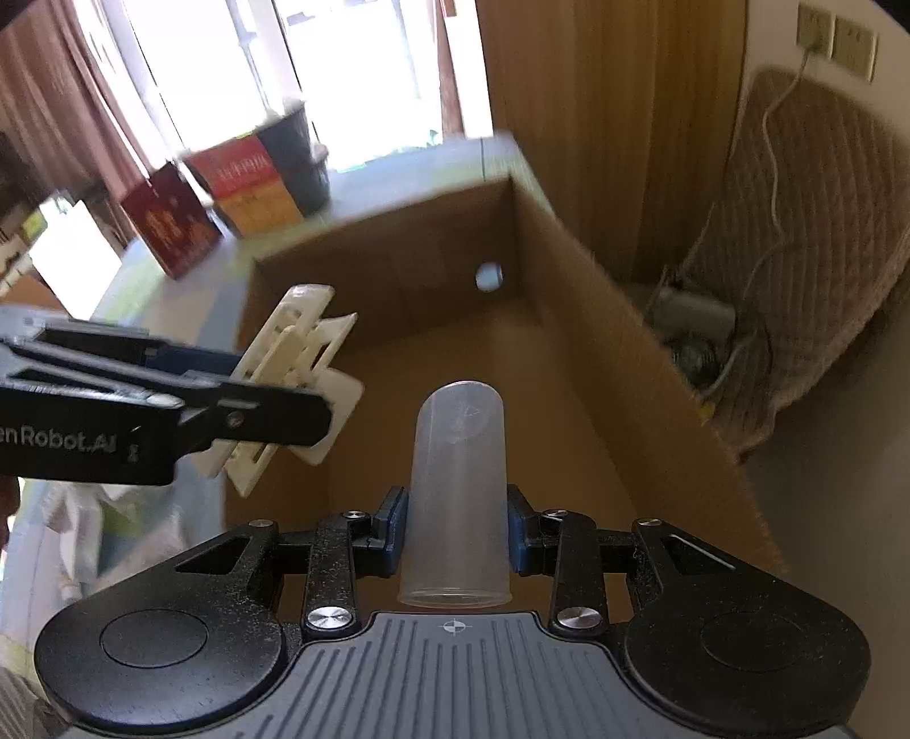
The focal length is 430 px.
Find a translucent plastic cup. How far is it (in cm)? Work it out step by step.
Position in the image: (458, 489)
Edges: (409, 495), (507, 495)
Size in the image = 507 - 409 = 98 px
Physical size ≈ 2.8 cm
Distance = focal length · physical size / size in the image = 430 · 2.8 / 98 = 12.3 cm
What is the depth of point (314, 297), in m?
0.162
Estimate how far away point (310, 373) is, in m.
0.157
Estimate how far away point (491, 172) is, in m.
0.545
